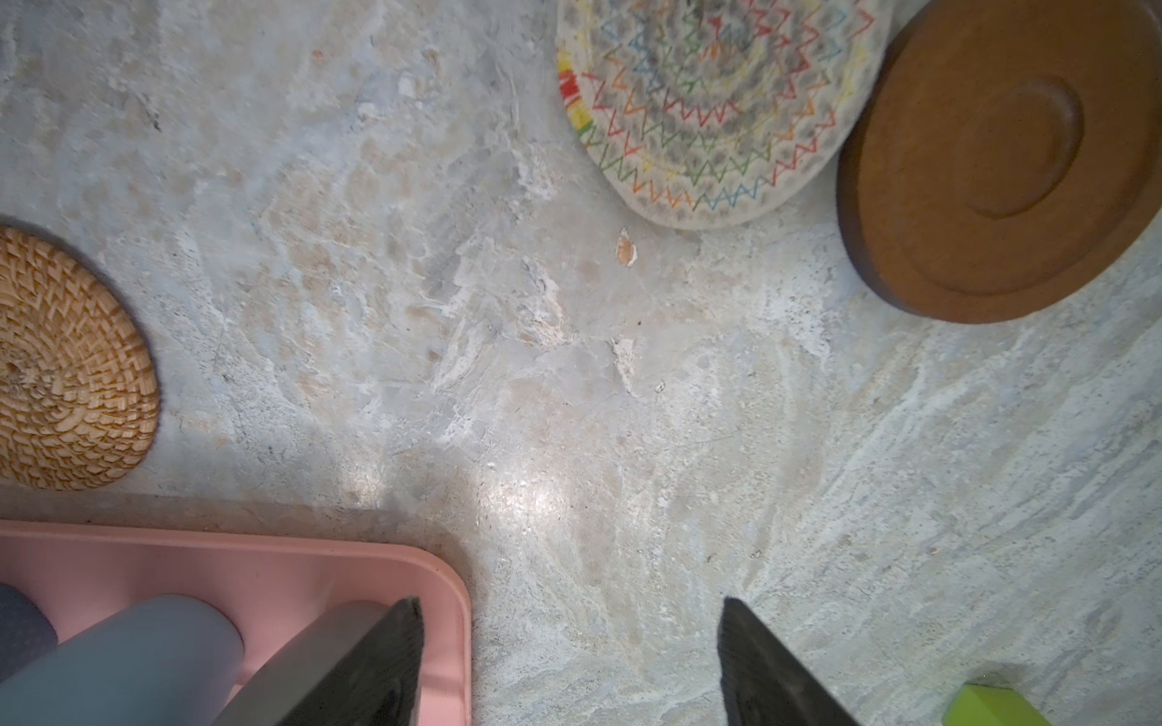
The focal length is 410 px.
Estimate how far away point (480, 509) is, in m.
0.191
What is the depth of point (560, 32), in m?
0.131
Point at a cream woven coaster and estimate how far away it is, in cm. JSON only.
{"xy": [724, 106], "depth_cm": 14.1}
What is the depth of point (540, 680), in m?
0.223
